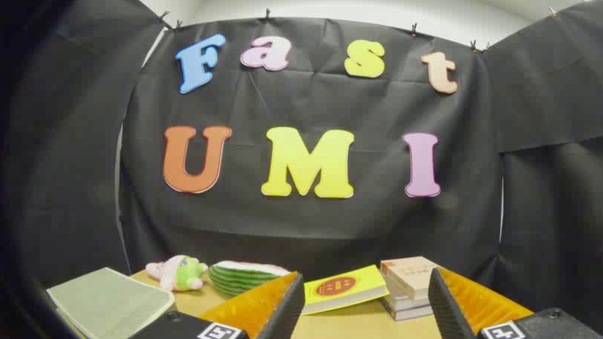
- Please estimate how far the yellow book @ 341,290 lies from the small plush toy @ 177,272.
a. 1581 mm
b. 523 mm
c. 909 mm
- b
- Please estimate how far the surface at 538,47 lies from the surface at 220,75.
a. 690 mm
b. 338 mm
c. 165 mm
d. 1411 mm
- d
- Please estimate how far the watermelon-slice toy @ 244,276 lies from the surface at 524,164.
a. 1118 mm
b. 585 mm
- a
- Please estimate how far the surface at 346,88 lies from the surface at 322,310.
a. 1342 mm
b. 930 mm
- b
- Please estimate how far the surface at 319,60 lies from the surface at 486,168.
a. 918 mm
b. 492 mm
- a
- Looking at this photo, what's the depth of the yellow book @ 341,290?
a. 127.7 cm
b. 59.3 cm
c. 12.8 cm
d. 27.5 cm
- b
